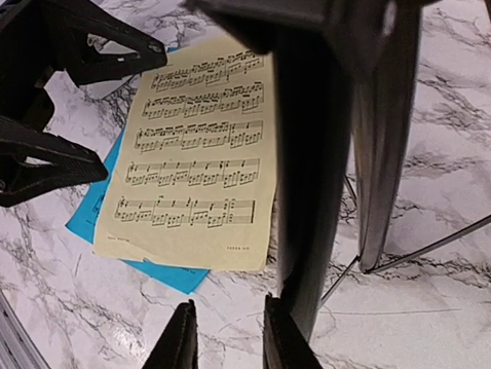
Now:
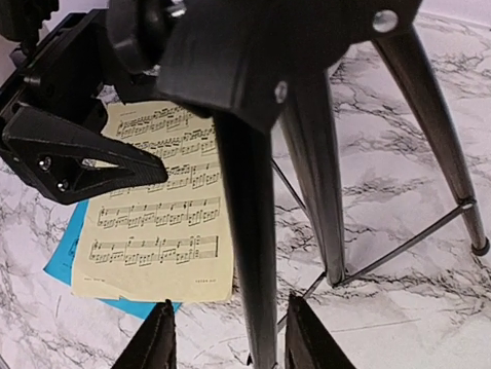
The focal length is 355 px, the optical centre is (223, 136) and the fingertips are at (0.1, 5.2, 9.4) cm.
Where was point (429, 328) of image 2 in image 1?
[469, 320]
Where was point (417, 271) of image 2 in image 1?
[462, 257]
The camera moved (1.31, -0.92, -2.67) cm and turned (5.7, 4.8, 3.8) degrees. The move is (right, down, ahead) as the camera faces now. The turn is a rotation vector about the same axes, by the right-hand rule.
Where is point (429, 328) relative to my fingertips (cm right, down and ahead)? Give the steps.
Match in image 1: (469, 320)
Lens distortion: too large to triangulate
Estimated depth ≈ 24.3 cm
Right of the camera ≈ 18.1 cm
Down from the camera ≈ 16.8 cm
From the fingertips = (right, down, depth) - fingertips = (18.1, 16.8, 24.3) - (0.1, 5.2, 9.4) = (18.0, 11.6, 14.9) cm
Would closing now pinch that exact spot? no
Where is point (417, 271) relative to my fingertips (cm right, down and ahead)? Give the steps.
Match in image 1: (462, 257)
Lens distortion: too large to triangulate
Estimated depth ≈ 27.7 cm
Right of the camera ≈ 17.9 cm
Down from the camera ≈ 12.5 cm
From the fingertips = (right, down, depth) - fingertips = (17.9, 12.5, 27.7) - (0.1, 5.2, 9.4) = (17.8, 7.3, 18.3) cm
Would closing now pinch that exact spot? no
